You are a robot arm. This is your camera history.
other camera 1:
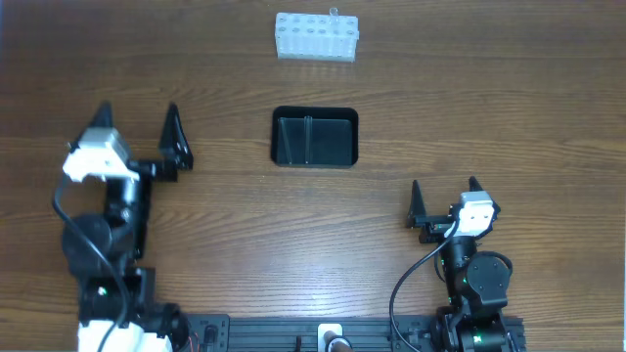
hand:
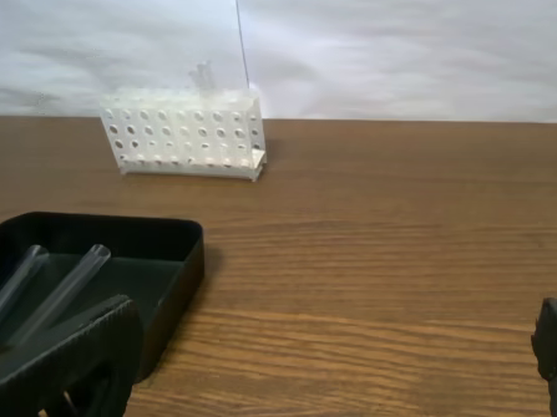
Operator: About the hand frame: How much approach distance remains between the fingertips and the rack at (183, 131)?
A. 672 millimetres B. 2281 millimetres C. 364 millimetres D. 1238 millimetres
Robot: C
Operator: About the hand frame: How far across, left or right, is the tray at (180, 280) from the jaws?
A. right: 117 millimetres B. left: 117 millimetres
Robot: B
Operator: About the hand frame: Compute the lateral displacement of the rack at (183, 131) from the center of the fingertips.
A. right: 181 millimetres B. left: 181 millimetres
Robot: B
